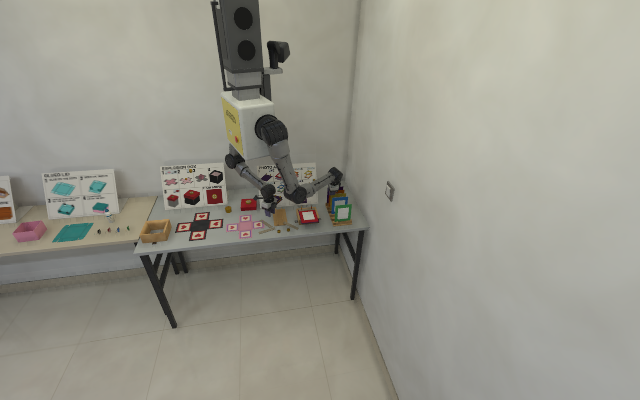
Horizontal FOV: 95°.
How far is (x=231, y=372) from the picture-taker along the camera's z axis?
193.9cm

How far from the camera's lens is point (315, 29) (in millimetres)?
1809

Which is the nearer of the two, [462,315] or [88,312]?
[462,315]

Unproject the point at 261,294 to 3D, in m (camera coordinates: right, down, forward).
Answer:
(-0.487, 0.787, 2.456)

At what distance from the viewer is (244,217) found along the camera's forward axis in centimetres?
201.2

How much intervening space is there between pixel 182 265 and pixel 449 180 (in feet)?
7.593

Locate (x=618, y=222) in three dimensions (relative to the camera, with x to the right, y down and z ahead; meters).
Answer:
(0.588, 0.044, 0.581)

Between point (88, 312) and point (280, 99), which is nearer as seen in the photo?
point (280, 99)

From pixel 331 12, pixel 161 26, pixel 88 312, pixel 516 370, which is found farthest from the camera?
pixel 88 312

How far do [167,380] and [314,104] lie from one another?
205.9cm

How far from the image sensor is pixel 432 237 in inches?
48.88

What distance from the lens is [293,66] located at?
1.901 m

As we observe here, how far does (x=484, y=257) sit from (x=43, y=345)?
9.224ft

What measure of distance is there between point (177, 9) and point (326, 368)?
2.355 m

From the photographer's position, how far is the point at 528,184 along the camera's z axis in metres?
0.770

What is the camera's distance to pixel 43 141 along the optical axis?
184.6 cm

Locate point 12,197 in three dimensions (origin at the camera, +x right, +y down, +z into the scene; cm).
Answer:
(-196.2, -1.6, 188.2)

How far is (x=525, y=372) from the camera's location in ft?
2.735

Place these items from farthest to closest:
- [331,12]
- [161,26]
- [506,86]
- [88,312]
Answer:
1. [88,312]
2. [331,12]
3. [161,26]
4. [506,86]

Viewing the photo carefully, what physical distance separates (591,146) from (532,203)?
0.628ft

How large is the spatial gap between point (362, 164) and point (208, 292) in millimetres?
1646

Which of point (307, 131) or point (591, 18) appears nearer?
point (591, 18)

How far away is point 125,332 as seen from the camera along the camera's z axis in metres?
2.146
